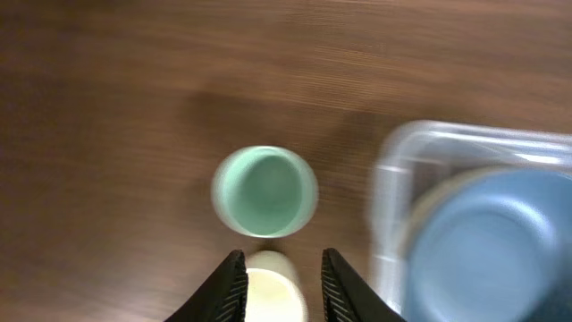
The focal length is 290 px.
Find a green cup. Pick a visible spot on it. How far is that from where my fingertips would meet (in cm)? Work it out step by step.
Where the fingertips would meet: pixel (284, 264), depth ≈ 9.5 cm
Green cup: pixel (264, 186), depth ≈ 31.8 cm
Forward = object depth − fingertip depth = 31.8 − 9.5 = 22.3 cm
Right of the fingertips ≈ -2.3 cm
Down from the fingertips ≈ -0.7 cm
Distance = √(forward² + right² + down²) = √(22.3² + (-2.3)² + (-0.7)²) = 22.4 cm
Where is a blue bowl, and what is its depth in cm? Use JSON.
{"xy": [489, 256], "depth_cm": 28.1}
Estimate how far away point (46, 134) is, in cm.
34.6
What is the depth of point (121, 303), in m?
0.337
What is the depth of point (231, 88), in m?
0.329
